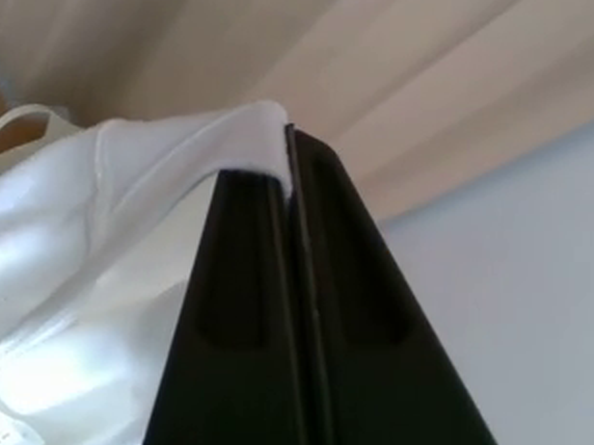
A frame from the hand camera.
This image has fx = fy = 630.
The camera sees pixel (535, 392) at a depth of eighty-five centimetres.
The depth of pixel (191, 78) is one hundred eighteen centimetres.
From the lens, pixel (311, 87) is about one hundred twelve centimetres away.
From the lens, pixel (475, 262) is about one hundred three centimetres away.
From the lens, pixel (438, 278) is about one hundred eight centimetres away.
